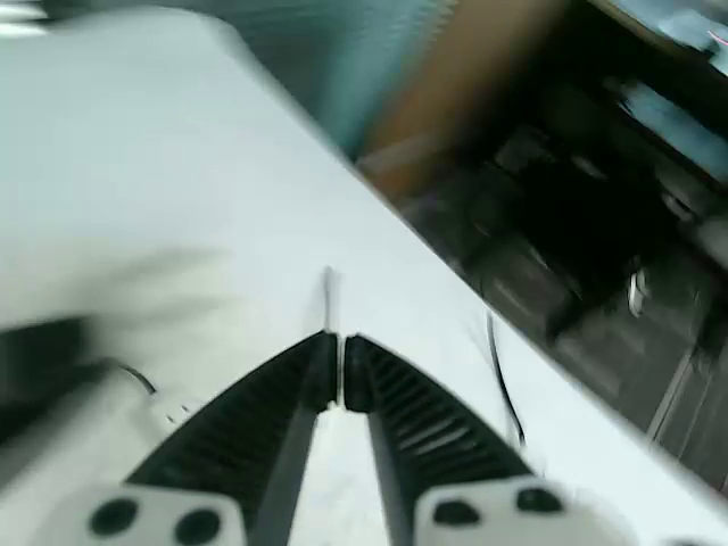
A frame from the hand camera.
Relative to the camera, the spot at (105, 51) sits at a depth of 602 millimeters.
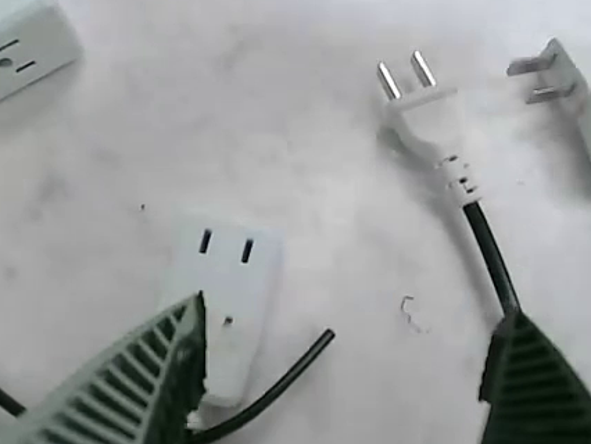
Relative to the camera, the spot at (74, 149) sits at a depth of 207 millimeters.
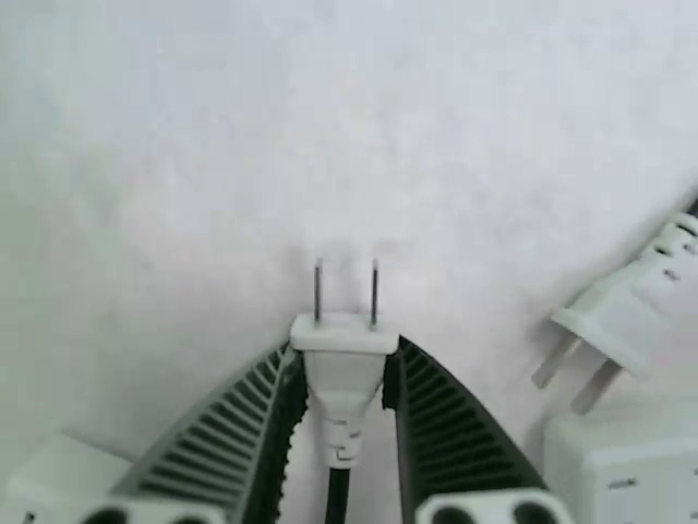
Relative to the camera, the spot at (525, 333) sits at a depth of 137 millimeters.
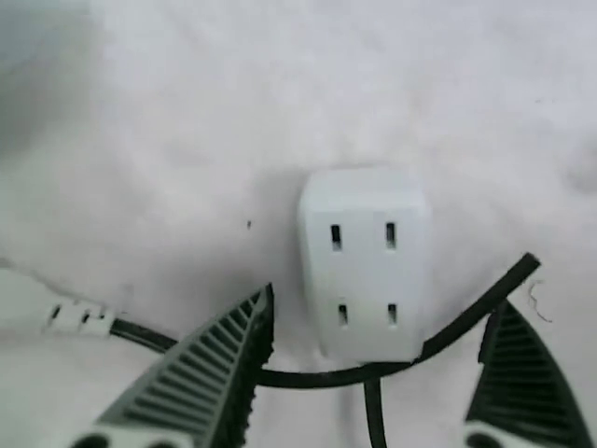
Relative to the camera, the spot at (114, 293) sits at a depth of 133 millimeters.
